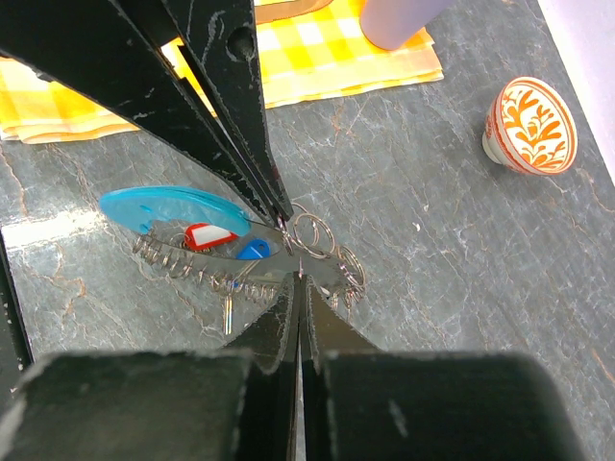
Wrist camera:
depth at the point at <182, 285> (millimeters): 303
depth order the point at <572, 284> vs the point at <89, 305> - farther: point at <572, 284>
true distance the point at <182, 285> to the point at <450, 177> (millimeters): 307
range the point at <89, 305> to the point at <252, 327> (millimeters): 238
